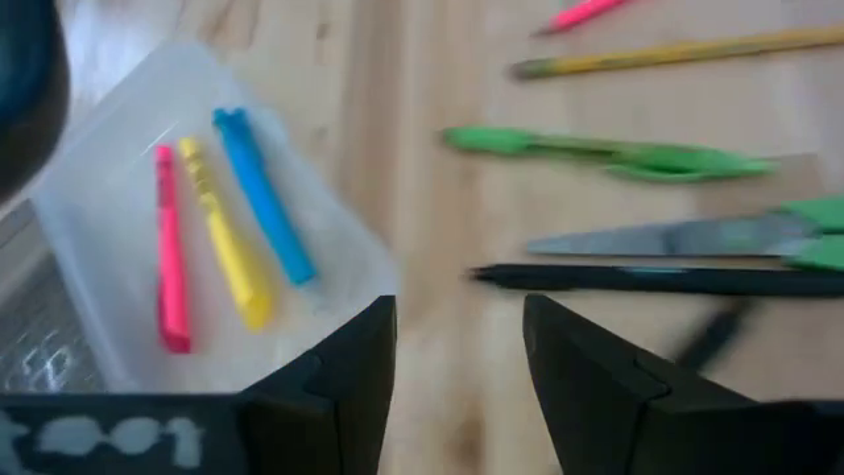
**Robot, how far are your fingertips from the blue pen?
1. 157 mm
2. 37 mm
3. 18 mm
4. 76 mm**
1

